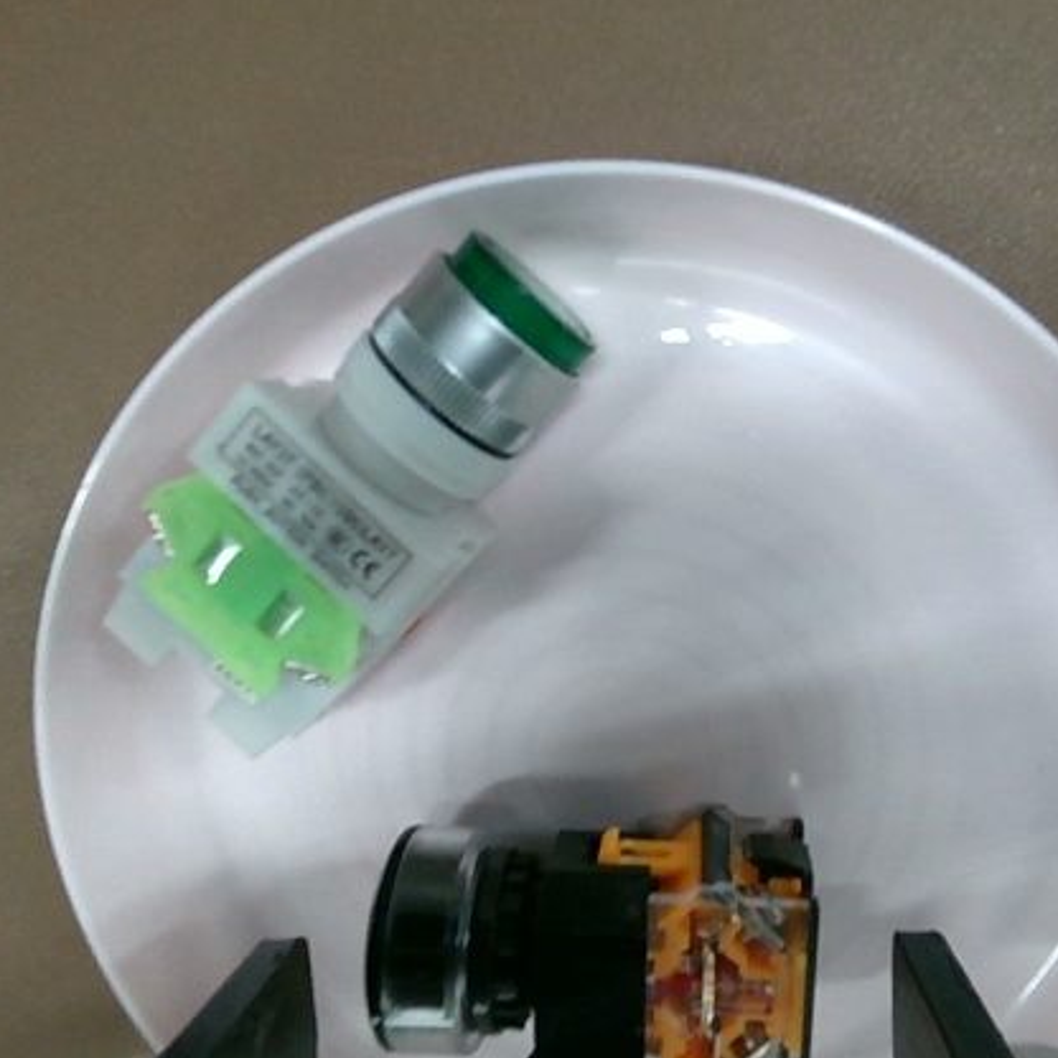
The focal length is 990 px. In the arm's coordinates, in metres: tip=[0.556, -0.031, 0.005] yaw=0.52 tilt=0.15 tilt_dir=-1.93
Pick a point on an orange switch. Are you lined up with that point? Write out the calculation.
Orange switch: at (598, 960)
Going straight down, the gripper lands at: (602, 952)
Gap right in the image ≈ 0.002 m
Gap up in the image ≈ 0.008 m
Image right, in the arm's axes = (cos(yaw), sin(yaw)) = (cos(0.52), sin(0.52)) = (0.868, 0.497)
Image up, in the arm's axes = (-sin(yaw), cos(yaw)) = (-0.497, 0.868)
Move = gap right × image right + gap up × image up = 0.002 × (0.868, 0.497) + 0.008 × (-0.497, 0.868) = (-0.002, 0.008) m
Goal = tip + move = (0.556, -0.031) + (-0.002, 0.008) = (0.554, -0.023) m
Length of the move = √((-0.002)² + 0.008²) = 0.008 m
Lined up (within 0.02 m)? 0.008 < 0.02, so yes
